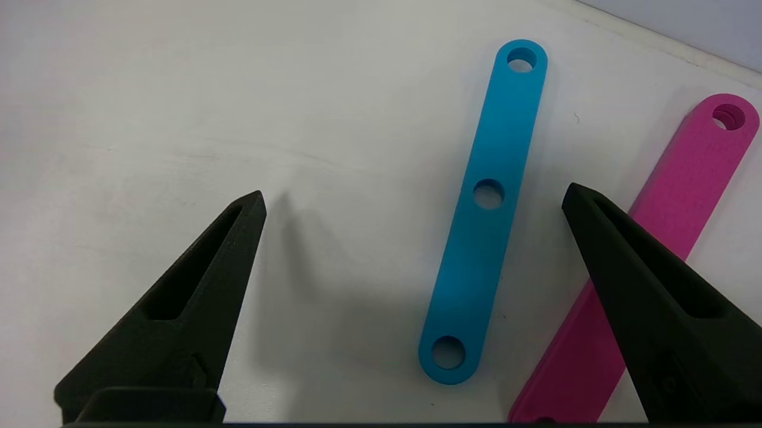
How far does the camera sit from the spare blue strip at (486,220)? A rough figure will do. 12 centimetres
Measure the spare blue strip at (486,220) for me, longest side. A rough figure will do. 12 centimetres
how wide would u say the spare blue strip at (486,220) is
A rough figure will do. 2 centimetres
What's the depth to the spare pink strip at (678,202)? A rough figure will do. 12 centimetres
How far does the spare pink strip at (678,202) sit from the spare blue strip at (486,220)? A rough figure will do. 6 centimetres
